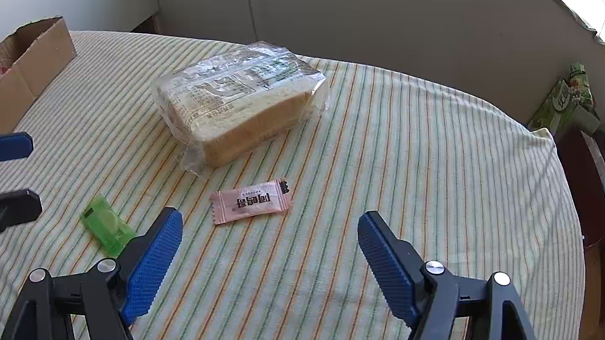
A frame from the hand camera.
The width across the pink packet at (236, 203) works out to 18 mm.
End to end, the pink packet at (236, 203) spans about 48 mm.
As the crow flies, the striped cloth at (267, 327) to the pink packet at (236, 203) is 77 mm.
